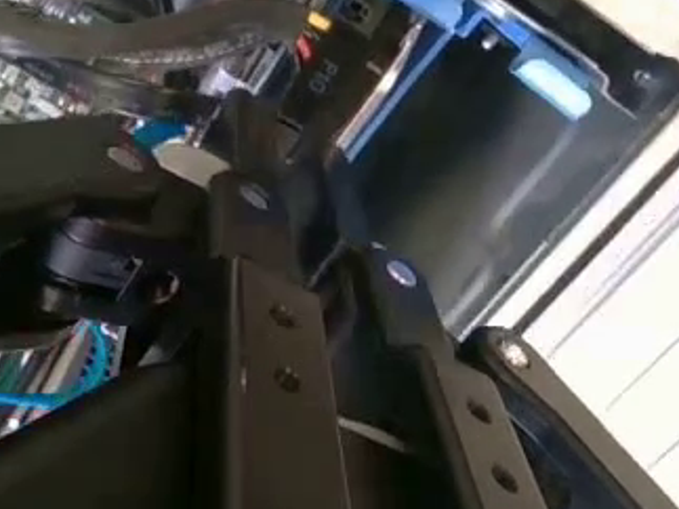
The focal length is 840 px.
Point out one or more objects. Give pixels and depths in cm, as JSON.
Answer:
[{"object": "blue carrier", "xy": [453, 3], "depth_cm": 16.1}, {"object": "bay wall", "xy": [484, 160], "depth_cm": 24.1}]

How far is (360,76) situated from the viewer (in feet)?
0.571

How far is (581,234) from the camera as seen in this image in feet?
0.580

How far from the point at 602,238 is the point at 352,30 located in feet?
0.218

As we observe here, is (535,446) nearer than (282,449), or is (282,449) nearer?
(282,449)

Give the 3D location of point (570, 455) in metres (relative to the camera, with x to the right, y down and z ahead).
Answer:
(0.028, 0.025, 0.109)

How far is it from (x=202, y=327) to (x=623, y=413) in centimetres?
33.6

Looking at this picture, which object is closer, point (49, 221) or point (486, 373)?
point (49, 221)

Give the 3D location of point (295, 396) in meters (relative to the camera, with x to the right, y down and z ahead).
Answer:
(-0.005, 0.014, 0.084)

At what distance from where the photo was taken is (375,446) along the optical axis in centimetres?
9.5

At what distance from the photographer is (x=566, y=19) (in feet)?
0.544

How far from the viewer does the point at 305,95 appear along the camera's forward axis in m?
0.173

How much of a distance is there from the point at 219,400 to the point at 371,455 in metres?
0.021

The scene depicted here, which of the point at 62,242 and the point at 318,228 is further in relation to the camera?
the point at 318,228

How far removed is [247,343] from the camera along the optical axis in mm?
87

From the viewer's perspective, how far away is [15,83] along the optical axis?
0.306 meters

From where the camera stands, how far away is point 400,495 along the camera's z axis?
0.090m
